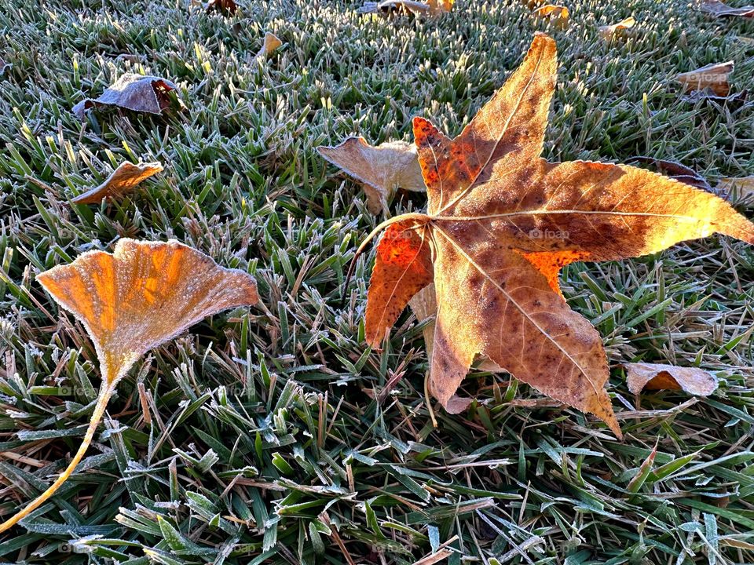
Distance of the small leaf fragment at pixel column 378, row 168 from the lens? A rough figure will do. approx. 14 inches
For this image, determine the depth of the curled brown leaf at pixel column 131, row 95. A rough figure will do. approx. 15 inches
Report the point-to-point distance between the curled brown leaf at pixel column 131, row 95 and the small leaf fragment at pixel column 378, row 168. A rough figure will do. approx. 6 inches
